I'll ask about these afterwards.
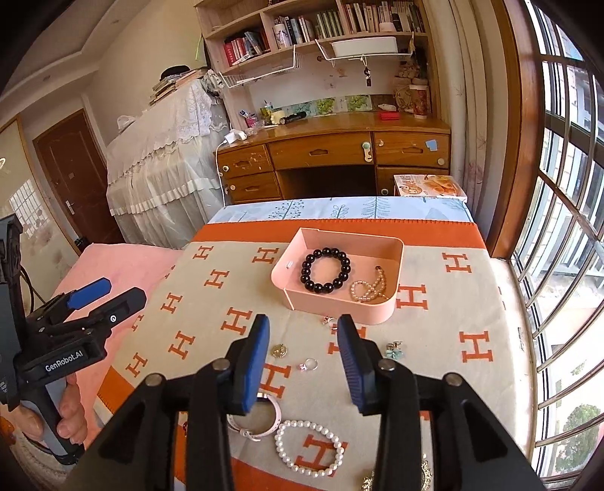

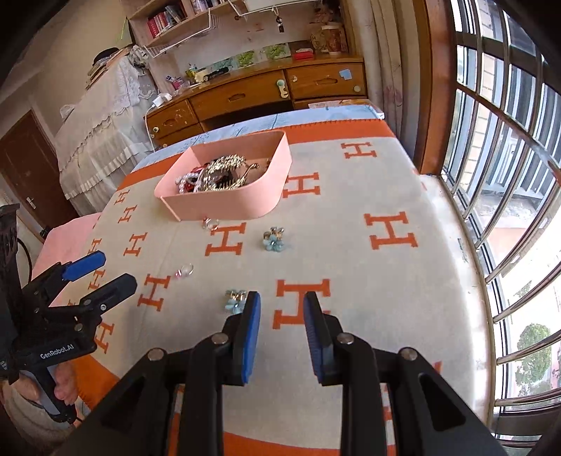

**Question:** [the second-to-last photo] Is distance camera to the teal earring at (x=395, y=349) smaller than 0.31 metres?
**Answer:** yes

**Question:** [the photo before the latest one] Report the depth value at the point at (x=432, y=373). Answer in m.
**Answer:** about 0.215 metres

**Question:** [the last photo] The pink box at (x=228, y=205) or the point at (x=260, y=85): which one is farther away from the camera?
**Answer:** the point at (x=260, y=85)

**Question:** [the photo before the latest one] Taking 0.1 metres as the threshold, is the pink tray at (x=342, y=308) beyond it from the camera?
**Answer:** yes

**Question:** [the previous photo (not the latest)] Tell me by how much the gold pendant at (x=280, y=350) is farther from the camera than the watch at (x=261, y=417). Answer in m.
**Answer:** about 0.061 metres

